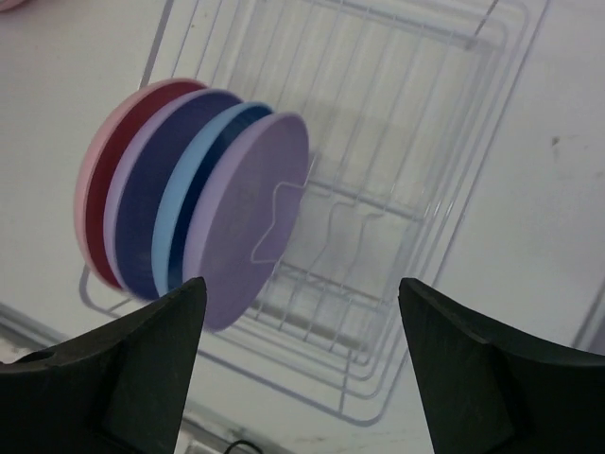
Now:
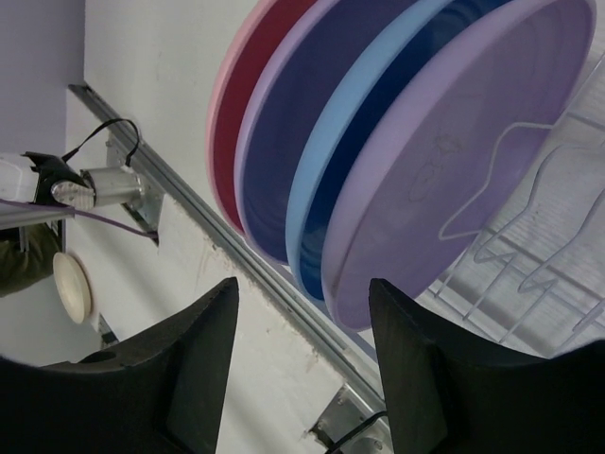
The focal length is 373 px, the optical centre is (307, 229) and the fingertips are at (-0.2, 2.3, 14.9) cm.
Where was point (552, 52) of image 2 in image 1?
[290, 143]
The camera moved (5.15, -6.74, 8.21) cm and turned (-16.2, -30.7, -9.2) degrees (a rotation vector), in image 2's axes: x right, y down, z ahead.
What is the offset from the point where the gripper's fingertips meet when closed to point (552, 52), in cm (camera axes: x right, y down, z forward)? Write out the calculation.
In image 1: (290, 143)
Lens distortion: small
With the camera's turn undone = (290, 143) rotated by (16.2, 30.7, 9.2) degrees = (549, 11)
Disparity in y = 11 - 52 = -41 px
Pixels from centre = 11 - 229 = -218 px
Depth = (focal length * move down - pixels from centre * move ahead) / disparity = (373 * (-6.74) - (-218) * 8.21) / (-41) = (-2514.02 - (-1789.78)) / (-41) = -724.24 / (-41) = 17.7 cm
Right of the camera ~ 11.8 cm
Down from the camera ~ -8.5 cm
From the fingertips = (right, down, depth) - fingertips = (11.8, -8.5, 17.7) - (-0.2, 2.3, 14.9) = (12.0, -10.8, 2.8) cm
If I closed now, would that point be between the fingertips? no
